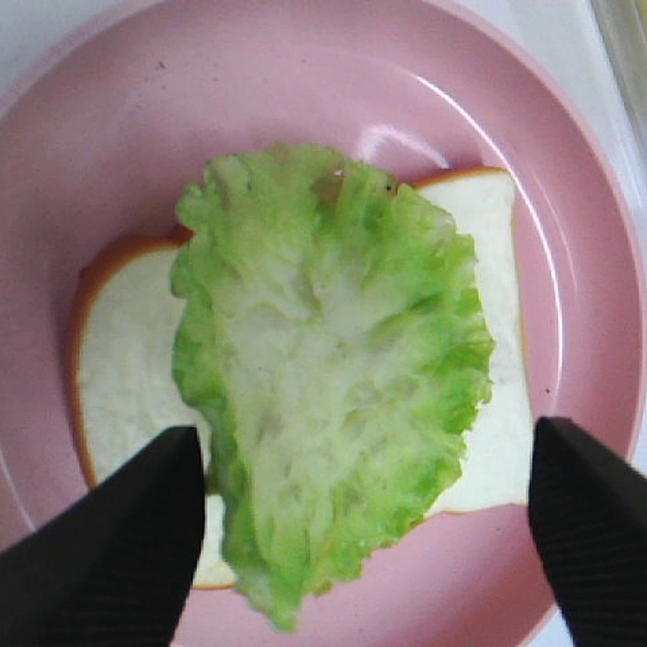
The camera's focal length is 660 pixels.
Question: Hey, is the plate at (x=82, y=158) within 5 cm of your fingertips right now? Reply YES or NO.
Answer: NO

Question: Give me the range from the camera to the lettuce. Report lengths in centimeters. Digits only.
Answer: 17.2

Question: Which direction and how far sideways to align the fingertips with the lettuce? Report lengths in centimeters. Digits only. Use signs: + is right.
Answer: -0.7

